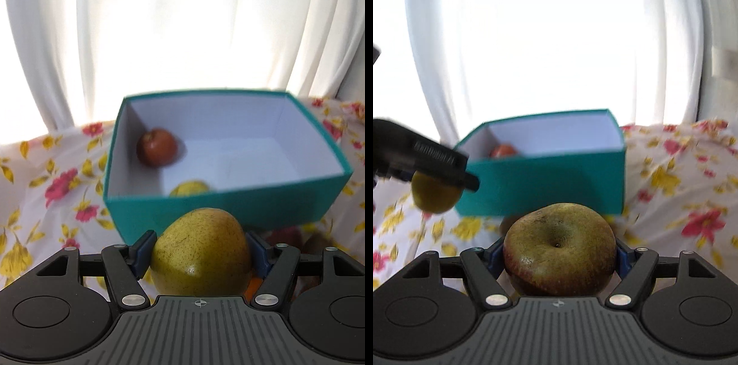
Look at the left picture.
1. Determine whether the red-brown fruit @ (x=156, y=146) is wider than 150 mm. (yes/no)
no
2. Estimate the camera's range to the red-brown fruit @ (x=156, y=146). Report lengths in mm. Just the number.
346
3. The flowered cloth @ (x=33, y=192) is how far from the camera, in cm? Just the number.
32.6
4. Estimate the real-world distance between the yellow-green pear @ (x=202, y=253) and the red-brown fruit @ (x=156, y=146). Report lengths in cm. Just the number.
26.8
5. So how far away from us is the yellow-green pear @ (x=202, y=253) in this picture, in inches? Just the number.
4.0
